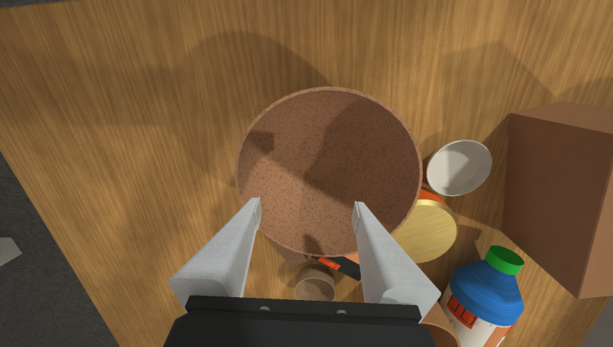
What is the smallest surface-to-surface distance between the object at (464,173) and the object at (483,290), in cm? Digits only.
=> 7
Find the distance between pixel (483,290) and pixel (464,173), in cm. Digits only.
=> 13
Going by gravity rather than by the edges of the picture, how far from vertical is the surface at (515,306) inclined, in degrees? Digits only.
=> 54
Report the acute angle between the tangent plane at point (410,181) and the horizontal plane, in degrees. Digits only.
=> 83
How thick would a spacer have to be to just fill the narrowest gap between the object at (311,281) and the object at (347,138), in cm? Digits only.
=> 9
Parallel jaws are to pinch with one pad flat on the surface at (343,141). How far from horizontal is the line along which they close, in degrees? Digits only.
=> 90
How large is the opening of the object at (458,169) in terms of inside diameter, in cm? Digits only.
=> 6
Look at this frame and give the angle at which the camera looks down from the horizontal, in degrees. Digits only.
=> 66
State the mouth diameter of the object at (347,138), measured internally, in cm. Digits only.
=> 14
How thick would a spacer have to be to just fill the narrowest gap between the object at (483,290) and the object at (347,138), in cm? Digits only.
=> 14
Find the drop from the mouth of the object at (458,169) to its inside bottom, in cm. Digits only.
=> 1
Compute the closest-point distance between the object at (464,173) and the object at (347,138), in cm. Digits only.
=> 5
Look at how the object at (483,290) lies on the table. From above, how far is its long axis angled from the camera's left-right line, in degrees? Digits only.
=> 84
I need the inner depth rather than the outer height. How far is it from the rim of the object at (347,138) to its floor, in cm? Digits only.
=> 7
